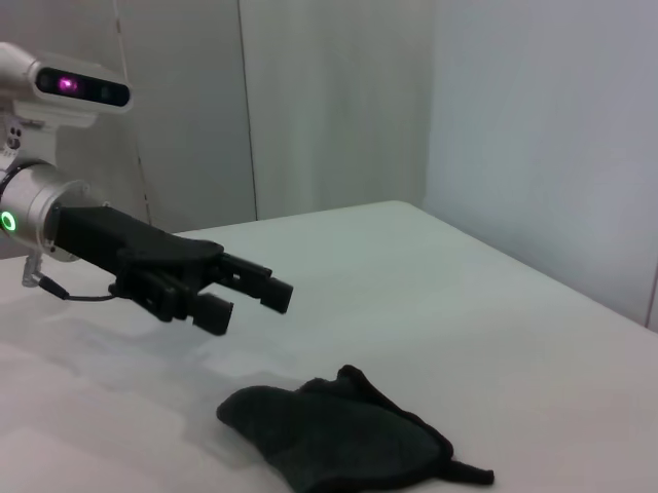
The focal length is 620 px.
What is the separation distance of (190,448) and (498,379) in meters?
0.228

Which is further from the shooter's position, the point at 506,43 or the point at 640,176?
the point at 506,43

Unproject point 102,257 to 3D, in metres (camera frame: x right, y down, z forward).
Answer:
(-0.151, 0.006, 0.406)

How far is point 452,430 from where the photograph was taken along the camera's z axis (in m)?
0.415

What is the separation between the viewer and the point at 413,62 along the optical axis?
1.108m

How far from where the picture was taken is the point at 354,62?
1.297 meters

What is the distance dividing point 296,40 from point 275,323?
1.159 m

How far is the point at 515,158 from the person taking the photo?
2.330ft

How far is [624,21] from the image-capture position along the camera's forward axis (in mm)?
555

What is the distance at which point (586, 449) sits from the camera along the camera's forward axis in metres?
0.399

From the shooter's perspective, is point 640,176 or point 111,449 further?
point 640,176

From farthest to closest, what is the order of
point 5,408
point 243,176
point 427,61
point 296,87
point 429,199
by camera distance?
point 243,176 > point 296,87 > point 427,61 > point 429,199 > point 5,408

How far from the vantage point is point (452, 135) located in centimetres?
81.6

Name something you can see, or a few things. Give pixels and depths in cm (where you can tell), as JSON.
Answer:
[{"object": "green light", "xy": [8, 221]}, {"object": "rag", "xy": [339, 437], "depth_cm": 39.2}]

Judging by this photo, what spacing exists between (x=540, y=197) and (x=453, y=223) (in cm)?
17.4

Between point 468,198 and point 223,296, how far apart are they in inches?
14.31

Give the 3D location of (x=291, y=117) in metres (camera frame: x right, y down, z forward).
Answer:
(-0.119, -0.352, 1.674)

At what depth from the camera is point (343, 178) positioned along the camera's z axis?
1433 millimetres
